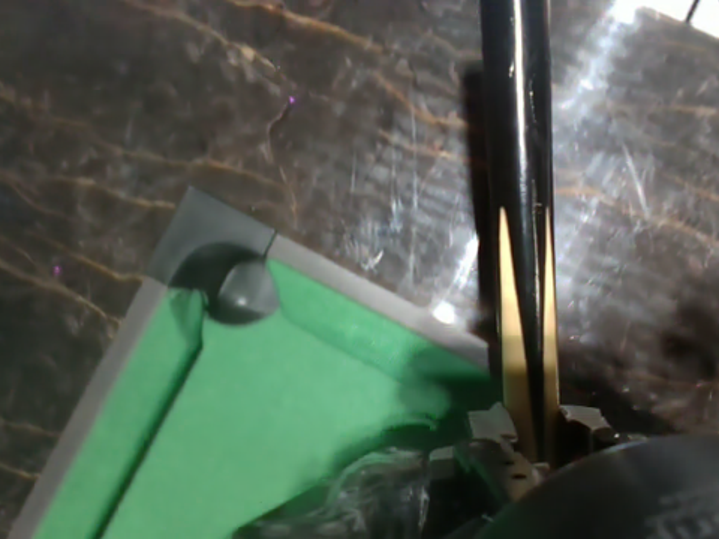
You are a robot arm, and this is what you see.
Q: How much greater is the camera distance to pixel <424, 262> than to pixel <223, 499>? Roughly is fine.
A: Just about 5 centimeters.
Q: What distance separates pixel <138, 303> from the camera? Roughly is fine.
A: Looks like 26 centimeters.
Q: Give me the range from the camera to pixel <26, 330>. Roughly is fine.
A: The depth is 35 centimeters.
Q: what is distance of pixel <20, 361> to the camera
Roughly is fine.
A: 35 centimeters or so.
Q: the depth at pixel <6, 379>? Roughly is fine.
A: Approximately 35 centimeters.
Q: Estimate the camera's range to pixel <439, 207>. Roughly is fine.
A: 32 centimeters or so.
